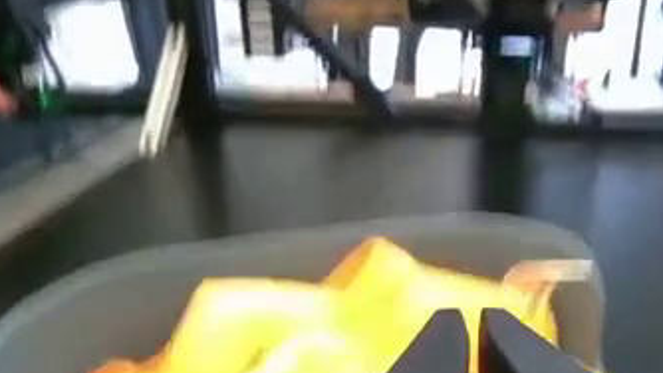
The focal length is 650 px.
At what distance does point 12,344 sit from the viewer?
0.618ft

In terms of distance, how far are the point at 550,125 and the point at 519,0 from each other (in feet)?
0.727

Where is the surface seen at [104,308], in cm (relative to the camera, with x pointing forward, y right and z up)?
(21.1, -7.0, -3.9)

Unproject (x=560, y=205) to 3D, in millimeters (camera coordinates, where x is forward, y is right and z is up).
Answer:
(547, 204, -16)

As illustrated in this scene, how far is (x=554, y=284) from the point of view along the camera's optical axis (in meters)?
0.201

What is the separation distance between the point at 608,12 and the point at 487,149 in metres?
0.210

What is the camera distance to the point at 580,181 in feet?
1.954

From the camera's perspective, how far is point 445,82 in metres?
0.760

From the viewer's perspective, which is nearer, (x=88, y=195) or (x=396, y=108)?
(x=88, y=195)

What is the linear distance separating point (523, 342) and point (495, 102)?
653mm

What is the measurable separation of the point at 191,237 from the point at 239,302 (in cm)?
33.5

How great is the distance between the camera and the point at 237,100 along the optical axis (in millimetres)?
808

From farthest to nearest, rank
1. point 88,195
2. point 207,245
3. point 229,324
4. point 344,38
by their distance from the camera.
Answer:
point 344,38 > point 88,195 > point 207,245 > point 229,324

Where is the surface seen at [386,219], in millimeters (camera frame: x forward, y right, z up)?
(542, 48, -28)

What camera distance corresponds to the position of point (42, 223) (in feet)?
1.801

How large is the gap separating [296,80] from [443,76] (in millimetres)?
186

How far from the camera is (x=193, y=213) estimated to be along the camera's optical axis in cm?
57.4

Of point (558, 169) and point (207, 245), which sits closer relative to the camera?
point (207, 245)

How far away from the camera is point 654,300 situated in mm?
391

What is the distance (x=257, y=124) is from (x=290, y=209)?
0.264 metres

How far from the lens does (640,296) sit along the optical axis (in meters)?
0.398

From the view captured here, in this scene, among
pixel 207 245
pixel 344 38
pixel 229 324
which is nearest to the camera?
pixel 229 324

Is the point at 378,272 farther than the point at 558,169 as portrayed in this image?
No
